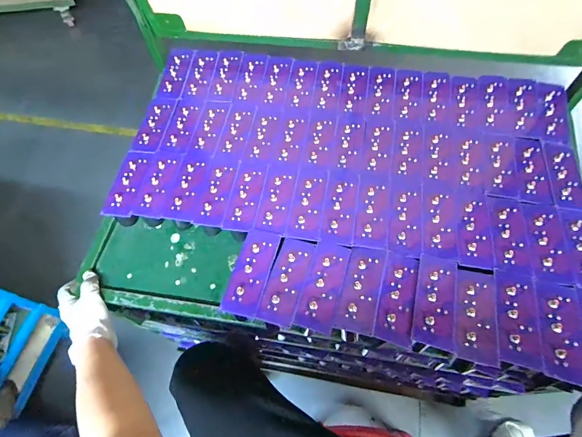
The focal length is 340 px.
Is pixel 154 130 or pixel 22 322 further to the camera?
pixel 22 322

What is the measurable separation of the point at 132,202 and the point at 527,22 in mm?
922

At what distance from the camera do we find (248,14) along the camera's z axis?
2.162 feet

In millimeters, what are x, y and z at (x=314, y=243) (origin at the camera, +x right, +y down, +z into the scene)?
(38, 39, 538)

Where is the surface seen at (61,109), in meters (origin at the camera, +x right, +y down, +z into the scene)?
(-1.558, -0.743, 2.303)

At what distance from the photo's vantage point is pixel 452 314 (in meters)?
0.48

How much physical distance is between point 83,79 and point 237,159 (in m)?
2.24

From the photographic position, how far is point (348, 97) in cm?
68.3

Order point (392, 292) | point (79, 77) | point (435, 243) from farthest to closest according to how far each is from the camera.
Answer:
point (79, 77)
point (435, 243)
point (392, 292)

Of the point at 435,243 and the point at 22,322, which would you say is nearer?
the point at 435,243

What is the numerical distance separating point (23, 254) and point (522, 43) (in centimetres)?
203.6

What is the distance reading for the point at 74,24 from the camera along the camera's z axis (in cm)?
218.0

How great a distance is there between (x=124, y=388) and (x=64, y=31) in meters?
2.57

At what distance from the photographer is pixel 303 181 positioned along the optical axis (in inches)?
23.43

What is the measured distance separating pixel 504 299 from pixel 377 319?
19.2cm

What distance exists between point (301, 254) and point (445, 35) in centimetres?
86.2

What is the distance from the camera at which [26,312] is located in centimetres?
104.9

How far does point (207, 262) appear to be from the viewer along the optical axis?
0.59m

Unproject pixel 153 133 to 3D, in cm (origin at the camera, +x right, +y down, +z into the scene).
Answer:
(-26.5, -16.5, 65.6)

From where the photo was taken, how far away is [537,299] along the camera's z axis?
0.49 m

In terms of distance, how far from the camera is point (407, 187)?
590 millimetres

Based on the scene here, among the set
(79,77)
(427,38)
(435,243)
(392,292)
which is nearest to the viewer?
(392,292)

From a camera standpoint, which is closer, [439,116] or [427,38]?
[439,116]
